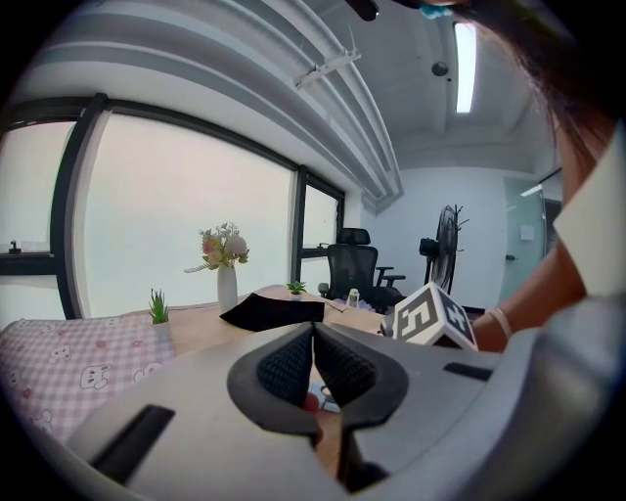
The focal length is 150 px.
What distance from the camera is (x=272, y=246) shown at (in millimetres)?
1300

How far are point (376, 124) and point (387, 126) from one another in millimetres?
2031

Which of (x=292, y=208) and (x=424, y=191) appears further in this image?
(x=424, y=191)

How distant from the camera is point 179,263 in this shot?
73.2cm

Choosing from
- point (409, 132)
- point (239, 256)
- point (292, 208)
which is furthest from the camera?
point (409, 132)

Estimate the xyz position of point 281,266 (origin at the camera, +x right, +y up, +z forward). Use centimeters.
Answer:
(-30.7, -15.9, 140.2)

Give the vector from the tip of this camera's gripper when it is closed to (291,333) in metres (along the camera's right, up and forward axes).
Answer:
(-0.021, 0.001, -0.025)

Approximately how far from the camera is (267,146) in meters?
1.047

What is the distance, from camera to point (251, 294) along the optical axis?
0.654 metres

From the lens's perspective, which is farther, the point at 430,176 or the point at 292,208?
the point at 430,176

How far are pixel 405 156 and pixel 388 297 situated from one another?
2.822 metres

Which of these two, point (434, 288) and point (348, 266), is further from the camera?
point (348, 266)

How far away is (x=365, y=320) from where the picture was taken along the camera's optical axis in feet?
1.735

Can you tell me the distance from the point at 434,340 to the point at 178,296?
3.854ft

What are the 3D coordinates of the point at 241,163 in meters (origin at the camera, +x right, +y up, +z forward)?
(-0.555, 0.668, 0.979)

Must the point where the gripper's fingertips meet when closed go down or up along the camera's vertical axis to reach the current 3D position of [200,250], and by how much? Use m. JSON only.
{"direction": "up", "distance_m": 0.048}

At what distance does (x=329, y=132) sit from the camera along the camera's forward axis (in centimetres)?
114.0

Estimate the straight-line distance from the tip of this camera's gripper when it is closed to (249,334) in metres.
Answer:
0.407

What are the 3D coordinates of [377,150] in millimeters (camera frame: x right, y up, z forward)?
(762, 1193, 1480)

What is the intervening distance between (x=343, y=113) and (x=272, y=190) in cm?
85.8

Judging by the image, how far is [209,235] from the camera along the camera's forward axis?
1.420 feet

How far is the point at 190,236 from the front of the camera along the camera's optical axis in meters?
0.774

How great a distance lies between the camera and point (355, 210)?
2.017m

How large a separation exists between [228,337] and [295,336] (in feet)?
1.393

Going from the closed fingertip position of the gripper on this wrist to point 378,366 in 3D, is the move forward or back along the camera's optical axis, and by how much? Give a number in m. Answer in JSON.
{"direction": "back", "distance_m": 0.061}

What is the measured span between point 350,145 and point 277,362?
1.719 m

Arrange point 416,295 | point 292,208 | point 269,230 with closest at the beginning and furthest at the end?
point 416,295 → point 269,230 → point 292,208
